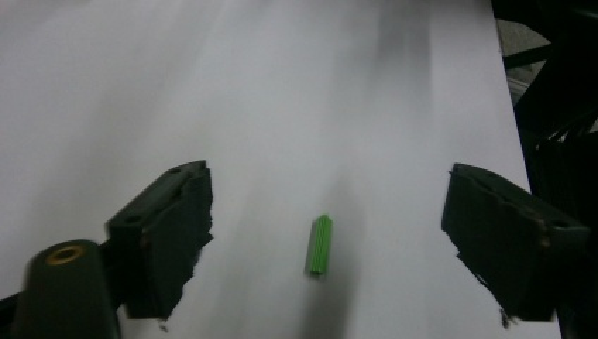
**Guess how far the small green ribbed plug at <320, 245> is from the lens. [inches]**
5.3in

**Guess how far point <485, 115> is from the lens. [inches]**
7.9in

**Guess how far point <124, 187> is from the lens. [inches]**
5.0in

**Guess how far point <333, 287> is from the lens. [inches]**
5.1in

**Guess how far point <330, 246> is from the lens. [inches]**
5.4in

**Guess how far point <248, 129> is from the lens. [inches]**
6.1in

